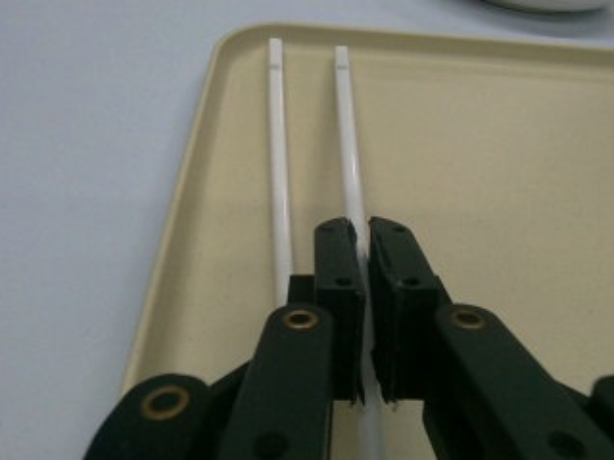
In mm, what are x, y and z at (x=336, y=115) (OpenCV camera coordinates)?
(14, -52, 191)

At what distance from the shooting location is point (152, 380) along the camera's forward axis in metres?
0.060

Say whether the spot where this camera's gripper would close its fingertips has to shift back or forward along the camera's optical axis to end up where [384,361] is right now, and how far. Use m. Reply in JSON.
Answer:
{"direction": "back", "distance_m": 0.031}

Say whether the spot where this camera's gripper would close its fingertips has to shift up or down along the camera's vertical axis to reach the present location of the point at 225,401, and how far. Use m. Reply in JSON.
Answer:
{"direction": "down", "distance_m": 0.019}

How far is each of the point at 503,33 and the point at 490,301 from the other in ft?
0.713

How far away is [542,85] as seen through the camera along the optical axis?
224mm

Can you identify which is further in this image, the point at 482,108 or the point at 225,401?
the point at 482,108

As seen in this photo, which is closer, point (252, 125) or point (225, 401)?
point (225, 401)

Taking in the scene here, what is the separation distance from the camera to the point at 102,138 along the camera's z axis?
17.3cm

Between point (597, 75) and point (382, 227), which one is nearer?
point (382, 227)

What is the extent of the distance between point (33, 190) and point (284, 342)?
0.133 m

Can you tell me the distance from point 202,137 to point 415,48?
0.135m

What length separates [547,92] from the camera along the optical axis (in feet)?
0.717

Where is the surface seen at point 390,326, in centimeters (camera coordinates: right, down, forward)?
(1.6, 1.9, 7.9)

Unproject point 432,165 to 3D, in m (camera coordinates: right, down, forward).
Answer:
(0.053, -0.027, 0.174)

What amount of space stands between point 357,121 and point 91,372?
0.467 ft

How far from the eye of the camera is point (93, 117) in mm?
182

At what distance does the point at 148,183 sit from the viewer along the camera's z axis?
159 millimetres

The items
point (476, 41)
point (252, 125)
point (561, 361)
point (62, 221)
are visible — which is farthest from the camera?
point (476, 41)

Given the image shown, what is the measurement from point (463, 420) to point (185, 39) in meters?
0.235

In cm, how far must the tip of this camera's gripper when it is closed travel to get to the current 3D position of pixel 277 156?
6.7

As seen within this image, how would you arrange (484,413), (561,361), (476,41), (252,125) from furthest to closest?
(476,41), (252,125), (561,361), (484,413)

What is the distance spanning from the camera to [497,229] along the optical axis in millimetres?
154

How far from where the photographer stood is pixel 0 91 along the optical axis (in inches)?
7.45

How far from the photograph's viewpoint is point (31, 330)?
0.118m

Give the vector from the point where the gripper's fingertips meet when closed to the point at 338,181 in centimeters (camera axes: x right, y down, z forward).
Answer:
(0.0, -2.7, 5.0)
